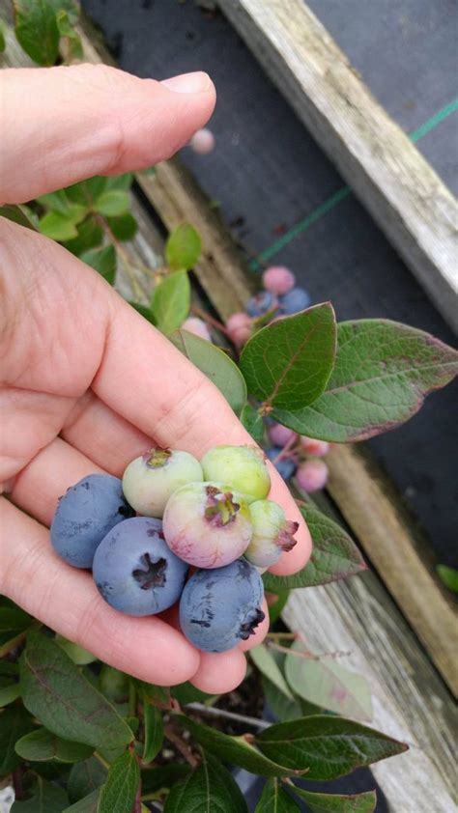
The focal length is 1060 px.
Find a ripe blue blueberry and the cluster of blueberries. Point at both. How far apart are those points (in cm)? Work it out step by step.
Ripe blue blueberry: pixel (87, 518), depth ≈ 19.9 cm
Cluster of blueberries: pixel (178, 539), depth ≈ 18.7 cm
Gap across the image ≈ 1.8 cm
Depth gap = 19.9 - 18.7 = 1.2 cm
Total distance = √(gap across the image² + depth gap²) = √(1.8² + 1.2²) = 2.2 cm
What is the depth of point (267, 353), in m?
0.21
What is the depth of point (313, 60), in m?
0.30
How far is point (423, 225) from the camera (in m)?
0.28
